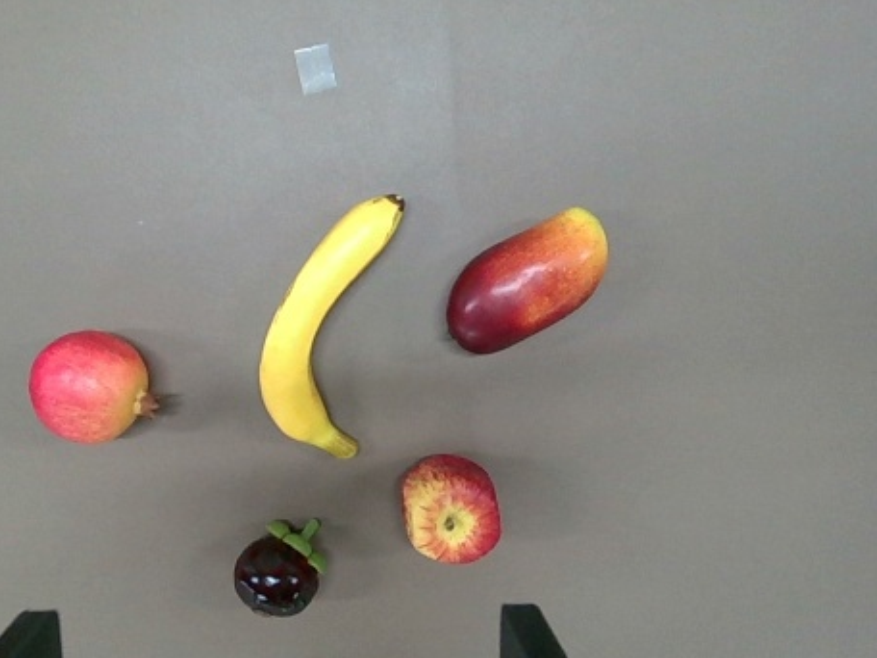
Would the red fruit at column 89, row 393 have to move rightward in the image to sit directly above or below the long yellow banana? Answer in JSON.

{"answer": "yes"}

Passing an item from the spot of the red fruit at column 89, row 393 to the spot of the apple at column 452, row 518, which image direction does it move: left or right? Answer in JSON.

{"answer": "right"}

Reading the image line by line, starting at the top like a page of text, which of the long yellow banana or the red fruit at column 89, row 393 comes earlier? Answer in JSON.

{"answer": "the long yellow banana"}

